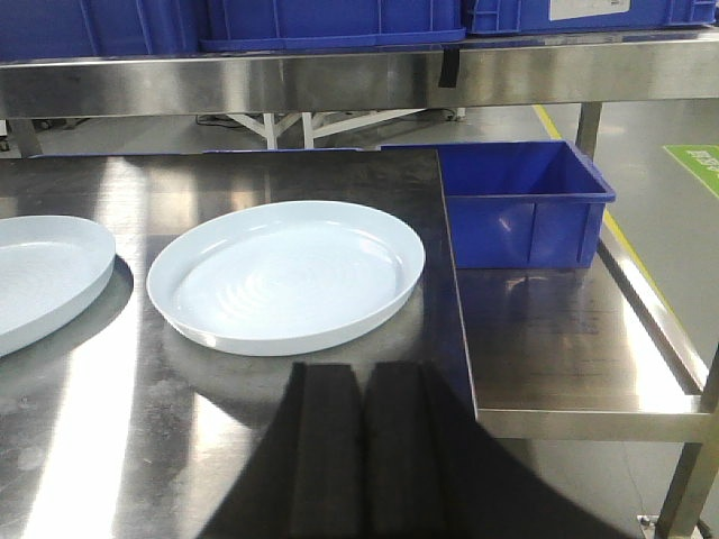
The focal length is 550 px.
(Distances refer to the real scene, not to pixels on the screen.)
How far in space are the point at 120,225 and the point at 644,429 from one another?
0.76 m

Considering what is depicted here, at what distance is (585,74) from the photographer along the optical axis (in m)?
0.56

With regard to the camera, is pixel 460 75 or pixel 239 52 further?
pixel 239 52

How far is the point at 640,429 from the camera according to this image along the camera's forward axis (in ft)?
2.68

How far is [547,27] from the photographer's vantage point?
72.1 centimetres

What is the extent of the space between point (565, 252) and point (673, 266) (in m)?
0.65

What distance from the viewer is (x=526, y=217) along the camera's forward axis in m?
1.13

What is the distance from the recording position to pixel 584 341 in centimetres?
97.2

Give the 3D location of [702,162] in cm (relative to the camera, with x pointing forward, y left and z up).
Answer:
(208.2, -126.9, 32.5)

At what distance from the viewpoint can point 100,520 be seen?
0.763ft

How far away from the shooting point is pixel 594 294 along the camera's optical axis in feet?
3.59

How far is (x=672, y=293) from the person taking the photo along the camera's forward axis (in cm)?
152.2

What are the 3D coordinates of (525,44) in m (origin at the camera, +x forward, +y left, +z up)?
(0.569, -0.168, 0.209)

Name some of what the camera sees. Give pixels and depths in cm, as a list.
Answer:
- blue bin (522, 207): 111.4 cm

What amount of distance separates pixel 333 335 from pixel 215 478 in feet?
0.31

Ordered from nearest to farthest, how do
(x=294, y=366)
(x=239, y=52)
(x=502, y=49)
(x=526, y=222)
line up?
(x=294, y=366)
(x=502, y=49)
(x=239, y=52)
(x=526, y=222)

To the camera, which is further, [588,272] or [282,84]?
[588,272]
